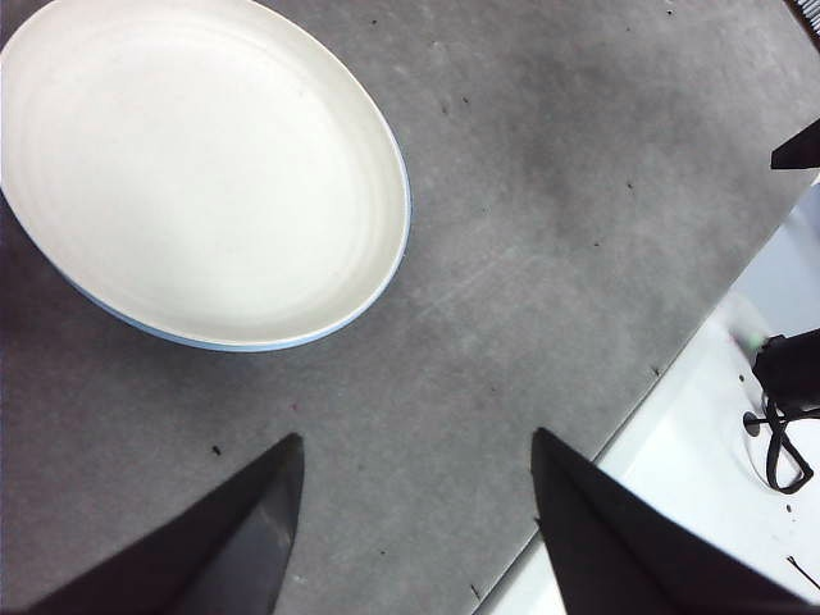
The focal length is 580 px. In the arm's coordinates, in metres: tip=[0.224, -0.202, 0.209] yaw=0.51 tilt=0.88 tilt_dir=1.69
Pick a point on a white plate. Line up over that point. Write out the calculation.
White plate: pixel (194, 168)
Where the gripper would land: (255, 522)
Gap right in the picture ≈ -0.056 m
Gap up in the picture ≈ 0.175 m
Picture right, in the arm's axes = (cos(yaw), sin(yaw)) = (cos(0.51), sin(0.51)) = (0.873, 0.488)
Picture up, in the arm's axes = (-sin(yaw), cos(yaw)) = (-0.488, 0.873)
Move = gap right × picture right + gap up × picture up = -0.056 × (0.873, 0.488) + 0.175 × (-0.488, 0.873) = (-0.134, 0.125) m
Goal = tip + move = (0.224, -0.202) + (-0.134, 0.125) = (0.090, -0.077) m
Length of the move = √((-0.134)² + 0.125²) = 0.183 m
Lined up before the move (within 0.02 m)? 0.183 ≥ 0.02, so no
